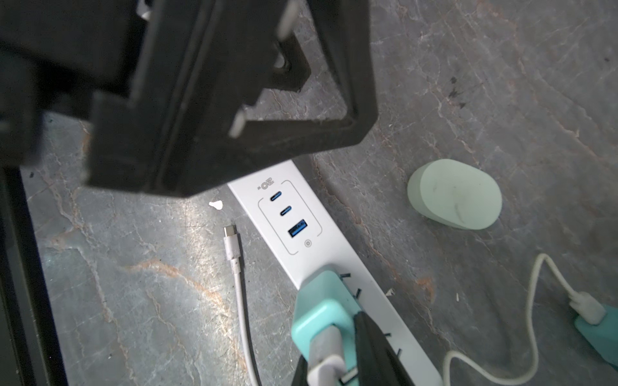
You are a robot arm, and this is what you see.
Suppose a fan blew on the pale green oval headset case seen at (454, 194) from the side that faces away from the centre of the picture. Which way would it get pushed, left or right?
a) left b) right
a)

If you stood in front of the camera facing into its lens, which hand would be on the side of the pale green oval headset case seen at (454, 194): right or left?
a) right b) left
b)

